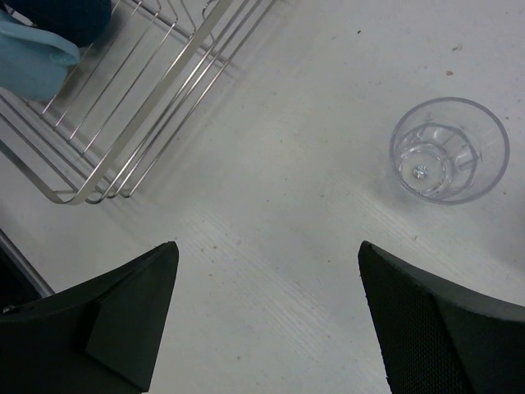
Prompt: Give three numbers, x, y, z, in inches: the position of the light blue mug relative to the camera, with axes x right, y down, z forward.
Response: (-10.5, -6.6, 14.4)

